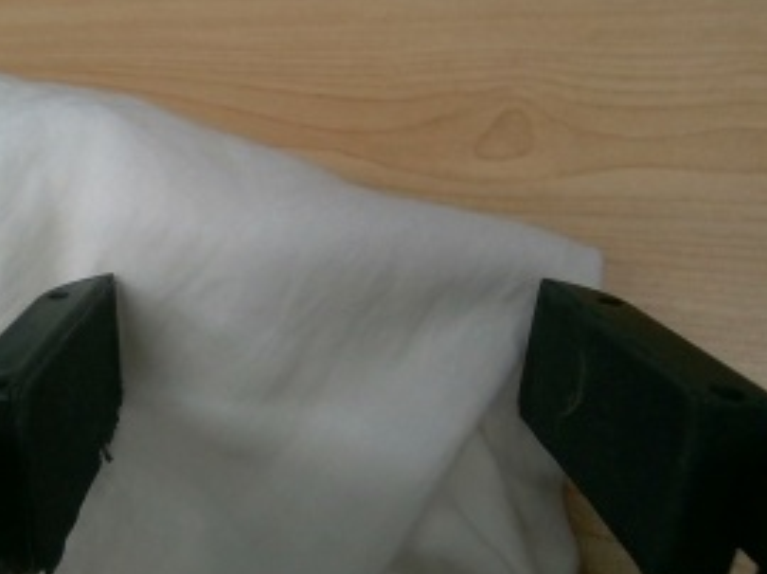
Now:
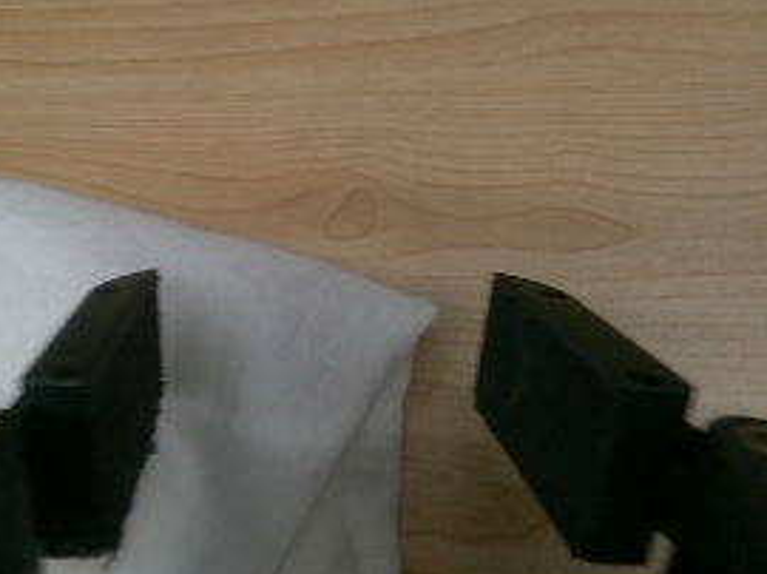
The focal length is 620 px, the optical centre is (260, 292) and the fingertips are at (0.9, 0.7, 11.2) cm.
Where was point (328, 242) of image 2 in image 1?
[479, 162]
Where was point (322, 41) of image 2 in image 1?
out of view
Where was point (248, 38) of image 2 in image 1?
out of view
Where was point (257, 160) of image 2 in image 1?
[397, 81]
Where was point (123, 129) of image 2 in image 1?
[250, 51]
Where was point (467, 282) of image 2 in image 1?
[641, 204]
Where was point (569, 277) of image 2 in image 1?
[759, 198]
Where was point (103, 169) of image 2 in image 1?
[230, 89]
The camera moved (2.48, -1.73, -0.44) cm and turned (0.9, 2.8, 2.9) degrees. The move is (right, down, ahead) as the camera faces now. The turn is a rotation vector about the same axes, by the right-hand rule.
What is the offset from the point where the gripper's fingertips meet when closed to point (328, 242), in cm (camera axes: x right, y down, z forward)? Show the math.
In image 1: (479, 162)
Lens distortion: small
With the camera's turn undone = (479, 162) rotated by (-0.9, -2.8, -2.9) degrees = (438, 164)
Disparity in x = 438 - 328 = 110 px
Pixels from centre = 438 - 260 = 178 px
Depth = (focal length * move right - pixels from centre * move ahead) / disparity = (620 * 2.48 - 178 * (-0.44)) / 110 = (1537.6 - (-78.32)) / 110 = 1615.92 / 110 = 14.7 cm
Right of the camera = (x - centre x) * depth / focal length = (328 - 260) * 14.7 / 620 = 1.6 cm
Down from the camera = (y - centre y) * depth / focal length = (242 - 292) * 14.7 / 620 = -1.2 cm
From the fingertips = (right, down, depth) - fingertips = (1.6, -1.2, 14.7) - (0.9, 0.7, 11.2) = (0.7, -1.9, 3.5) cm
Between the fingers? no
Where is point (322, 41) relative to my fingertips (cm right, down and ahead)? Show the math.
In image 1: out of view, so can't triangulate
Estimated depth: about 17.3 cm
Right of the camera = (x - centre x) * depth / focal length = (322 - 260) * 17.3 / 620 = 1.7 cm
Down from the camera = (y - centre y) * depth / focal length = (41 - 292) * 17.3 / 620 = -7.0 cm
From the fingertips = (right, down, depth) - fingertips = (1.7, -7.0, 17.3) - (0.9, 0.7, 11.2) = (0.8, -7.7, 6.1) cm
Between the fingers? no
